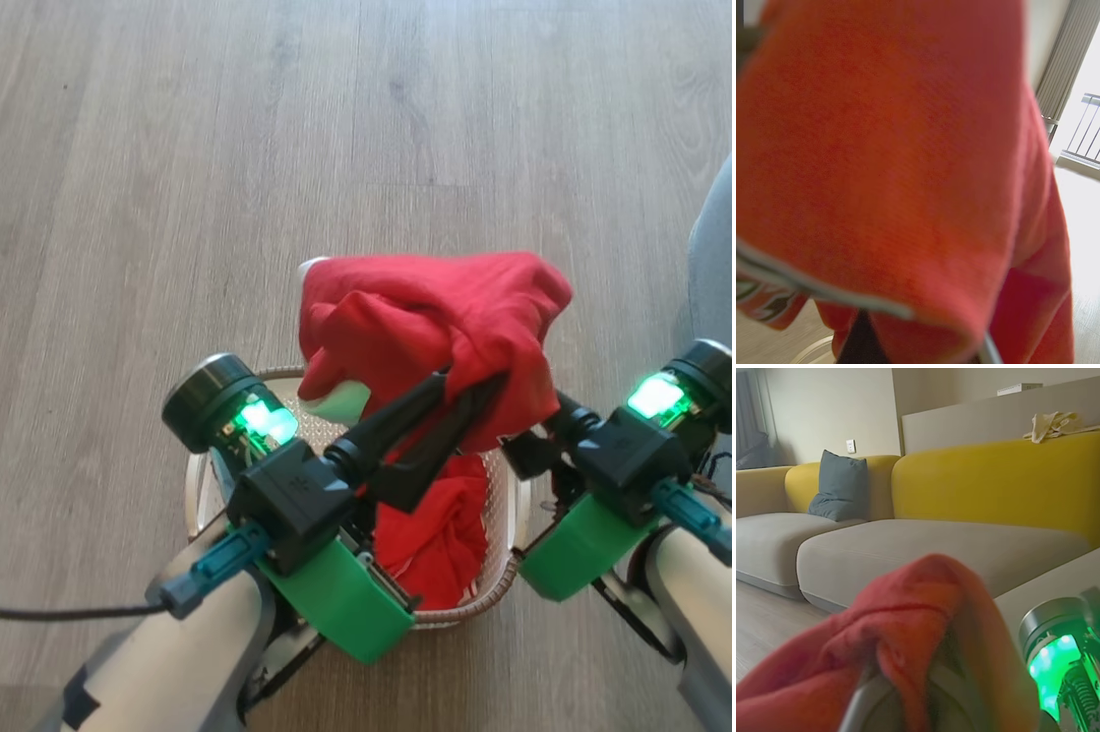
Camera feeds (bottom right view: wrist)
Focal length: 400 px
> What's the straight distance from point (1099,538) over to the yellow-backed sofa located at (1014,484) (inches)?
14.7 in.
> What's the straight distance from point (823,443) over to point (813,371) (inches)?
19.4 in.
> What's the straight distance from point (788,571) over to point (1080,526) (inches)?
48.4 in.
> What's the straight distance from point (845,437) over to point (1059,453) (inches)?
70.0 in.
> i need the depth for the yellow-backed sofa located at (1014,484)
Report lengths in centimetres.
152.1 cm.
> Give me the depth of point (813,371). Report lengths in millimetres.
2882 mm.
